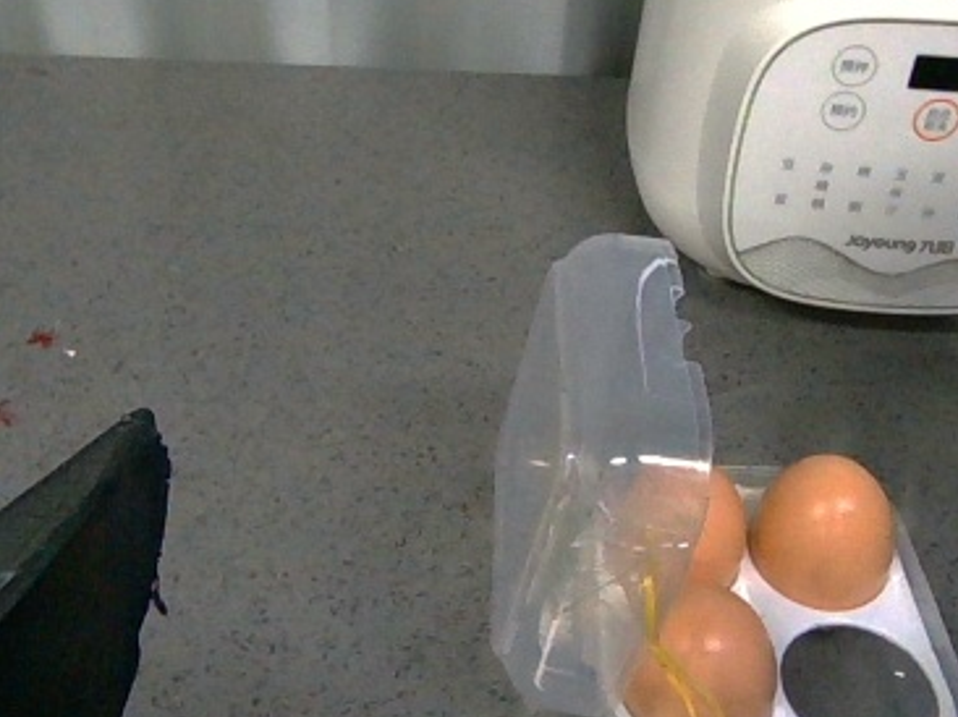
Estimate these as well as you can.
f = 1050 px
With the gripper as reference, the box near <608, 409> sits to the right.
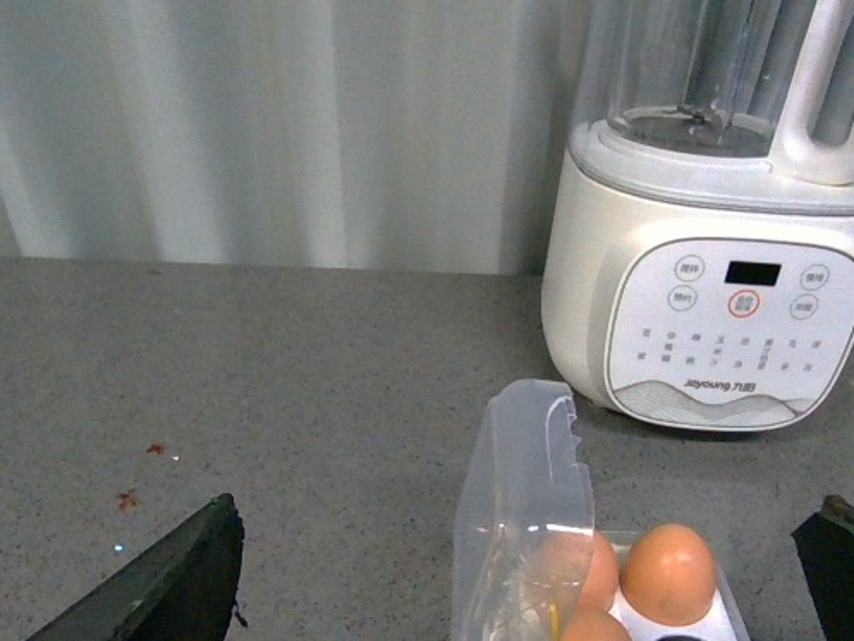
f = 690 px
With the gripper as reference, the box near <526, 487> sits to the right.
